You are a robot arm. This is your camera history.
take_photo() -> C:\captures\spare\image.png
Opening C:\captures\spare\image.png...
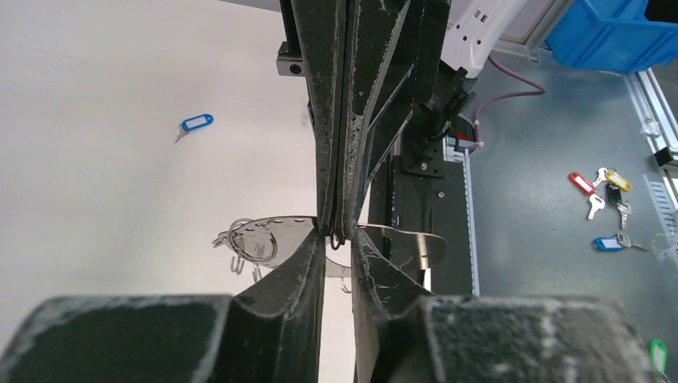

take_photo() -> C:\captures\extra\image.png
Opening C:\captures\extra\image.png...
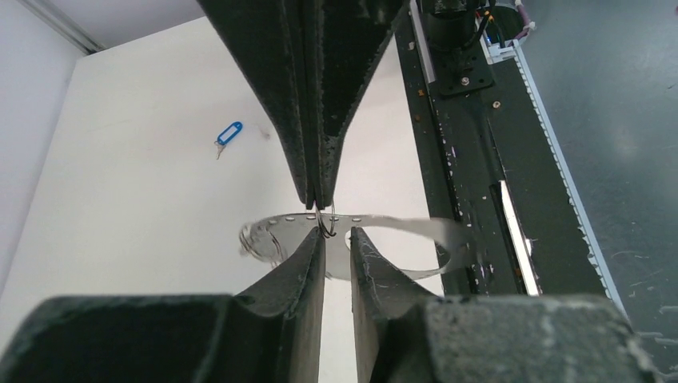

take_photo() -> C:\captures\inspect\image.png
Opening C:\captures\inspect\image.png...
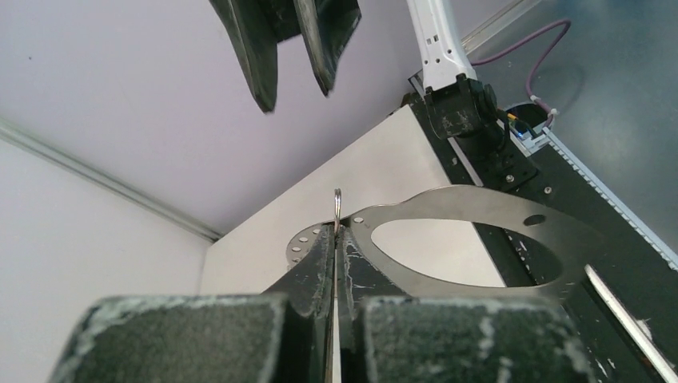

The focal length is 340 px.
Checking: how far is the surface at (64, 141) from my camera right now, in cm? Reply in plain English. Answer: The depth is 78.7 centimetres.
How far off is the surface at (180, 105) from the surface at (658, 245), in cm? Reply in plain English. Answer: It's about 84.6 centimetres.
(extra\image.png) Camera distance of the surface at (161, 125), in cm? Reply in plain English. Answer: Roughly 61.8 centimetres from the viewpoint.
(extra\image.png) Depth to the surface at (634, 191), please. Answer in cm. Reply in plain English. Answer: Approximately 36.5 centimetres.
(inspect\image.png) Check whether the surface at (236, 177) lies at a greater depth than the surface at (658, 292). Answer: Yes
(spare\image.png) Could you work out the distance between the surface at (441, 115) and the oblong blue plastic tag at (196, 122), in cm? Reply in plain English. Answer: It comes to 38.5 centimetres.
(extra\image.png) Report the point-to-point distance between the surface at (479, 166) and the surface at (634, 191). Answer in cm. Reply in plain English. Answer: Straight line: 15.7 centimetres.
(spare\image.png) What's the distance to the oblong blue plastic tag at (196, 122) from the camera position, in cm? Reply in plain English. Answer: That's 54.4 centimetres.
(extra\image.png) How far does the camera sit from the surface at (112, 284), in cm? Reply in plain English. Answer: 51.3 centimetres, roughly.
